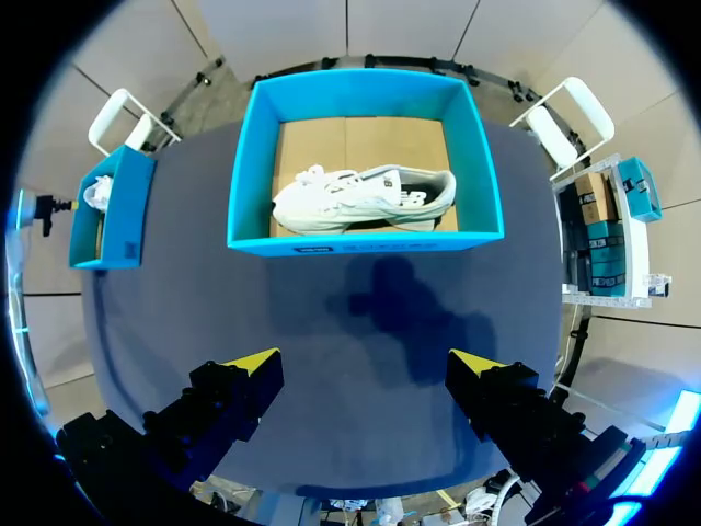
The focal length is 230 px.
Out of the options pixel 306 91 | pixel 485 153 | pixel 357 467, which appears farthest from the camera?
pixel 357 467

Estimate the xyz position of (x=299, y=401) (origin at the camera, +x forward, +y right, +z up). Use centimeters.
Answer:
(39.0, -13.1, -26.1)

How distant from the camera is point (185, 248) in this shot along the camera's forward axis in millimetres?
393

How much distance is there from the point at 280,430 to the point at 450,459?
0.41 meters

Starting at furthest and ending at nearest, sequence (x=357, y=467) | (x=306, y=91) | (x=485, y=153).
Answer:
(x=357, y=467) → (x=306, y=91) → (x=485, y=153)

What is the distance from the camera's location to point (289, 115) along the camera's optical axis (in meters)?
0.38

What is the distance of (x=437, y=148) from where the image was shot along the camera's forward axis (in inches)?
16.40

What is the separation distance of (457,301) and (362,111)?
1.404 ft

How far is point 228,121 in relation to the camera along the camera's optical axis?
117.7 centimetres

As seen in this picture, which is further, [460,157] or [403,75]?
[460,157]

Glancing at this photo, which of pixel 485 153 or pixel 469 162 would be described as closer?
pixel 485 153

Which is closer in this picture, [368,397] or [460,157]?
[460,157]

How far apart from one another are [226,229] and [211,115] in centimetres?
161.2

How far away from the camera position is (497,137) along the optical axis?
1.412 ft

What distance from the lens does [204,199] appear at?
15.70 inches

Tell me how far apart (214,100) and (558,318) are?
2.39 m

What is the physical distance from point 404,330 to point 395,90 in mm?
448

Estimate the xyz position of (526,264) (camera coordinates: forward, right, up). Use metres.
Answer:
(0.420, 0.354, 0.011)

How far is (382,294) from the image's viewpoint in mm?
405

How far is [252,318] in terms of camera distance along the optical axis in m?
0.39

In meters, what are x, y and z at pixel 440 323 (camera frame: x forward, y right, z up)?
(0.407, 0.140, -0.101)

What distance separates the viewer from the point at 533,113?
0.82 m

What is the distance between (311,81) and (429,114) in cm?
25.4
